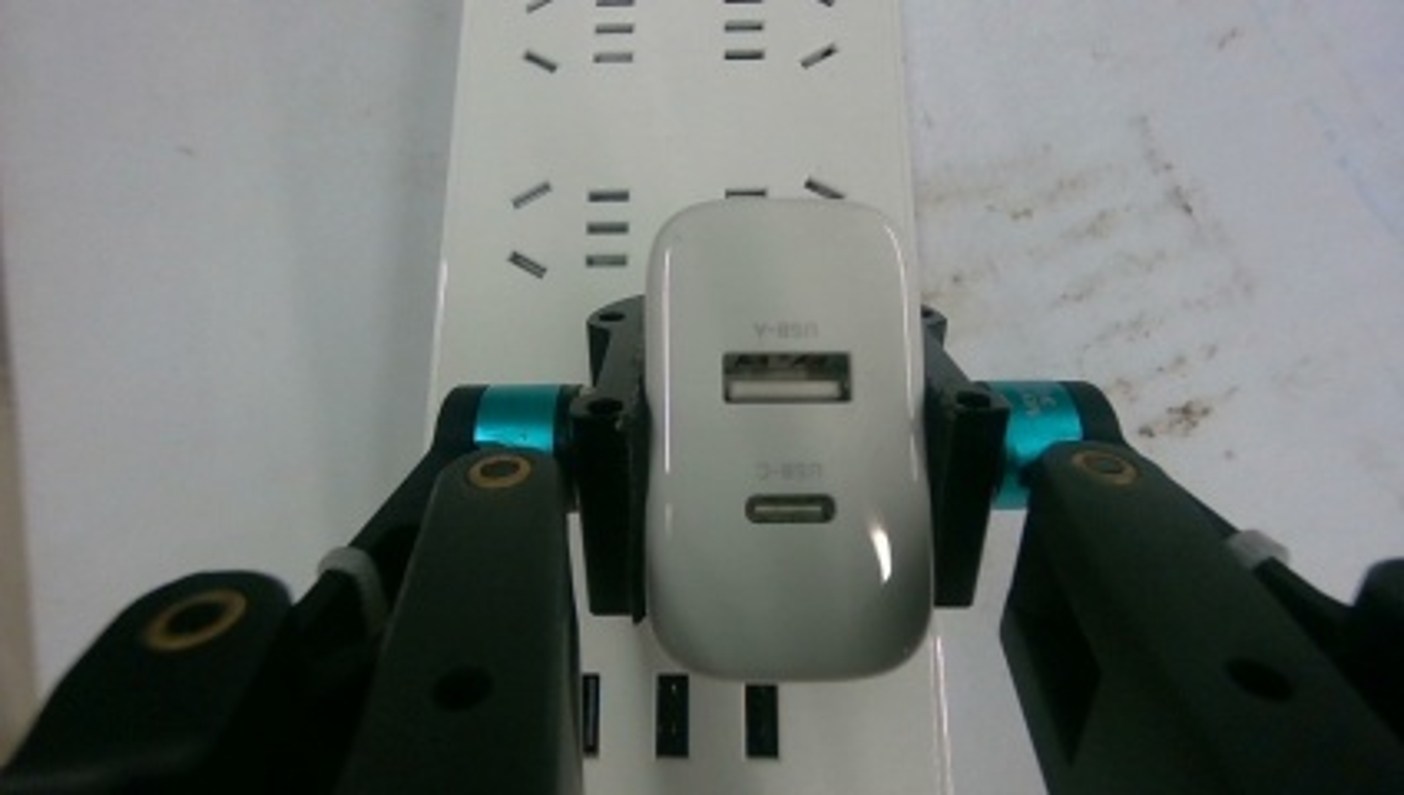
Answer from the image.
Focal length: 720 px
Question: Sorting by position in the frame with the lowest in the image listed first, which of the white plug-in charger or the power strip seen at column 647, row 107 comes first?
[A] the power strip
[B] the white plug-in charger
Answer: B

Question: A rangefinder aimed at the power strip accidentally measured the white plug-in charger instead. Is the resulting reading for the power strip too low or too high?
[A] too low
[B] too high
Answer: A

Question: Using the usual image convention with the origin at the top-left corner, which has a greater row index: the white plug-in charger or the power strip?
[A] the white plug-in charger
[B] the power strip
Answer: A

